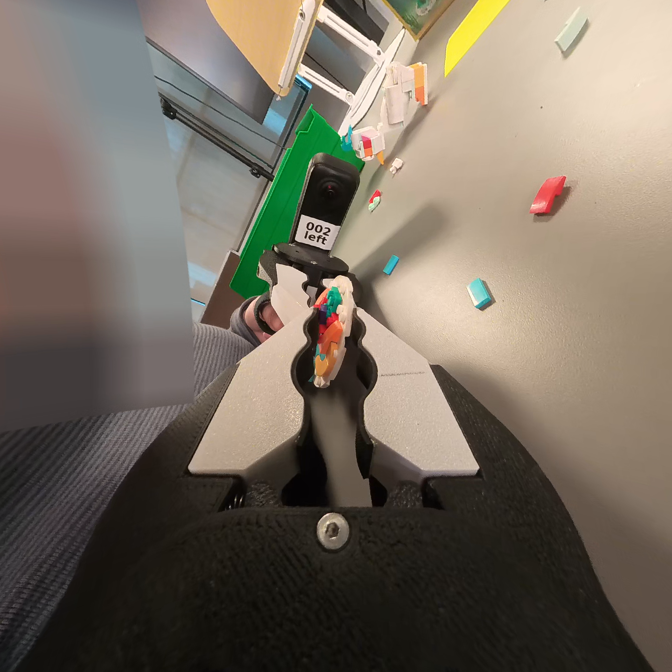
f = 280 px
Depth estimate for the small blue tile @ (391, 264), please.

I'd say 0.236 meters.

Let me know the depth of the green bin @ (280, 225).

About 0.431 meters from the camera.

Is the white-and-orange sub-build @ (403, 91) or is the teal brick @ (479, 293) the farther one from the camera?

The white-and-orange sub-build is the farther one.

Which object, the bench @ (545, 363) or point (278, 274), has more distance to the camera?

Point (278, 274).

